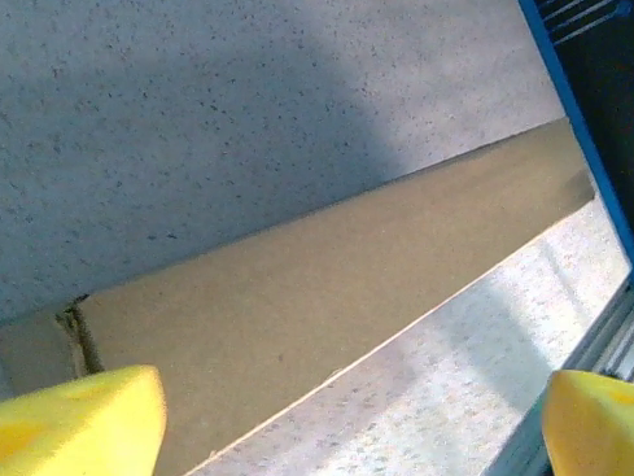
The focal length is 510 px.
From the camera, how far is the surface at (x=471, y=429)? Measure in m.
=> Roughly 0.416 meters.
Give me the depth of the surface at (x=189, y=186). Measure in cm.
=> Roughly 31.5 centimeters.
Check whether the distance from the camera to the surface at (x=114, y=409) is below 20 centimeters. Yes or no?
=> Yes.
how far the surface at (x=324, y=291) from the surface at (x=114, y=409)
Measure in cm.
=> Roughly 8.7 centimeters.
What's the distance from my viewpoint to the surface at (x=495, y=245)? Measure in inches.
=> Roughly 8.4 inches.
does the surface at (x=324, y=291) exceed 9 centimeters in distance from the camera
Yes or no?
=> Yes.
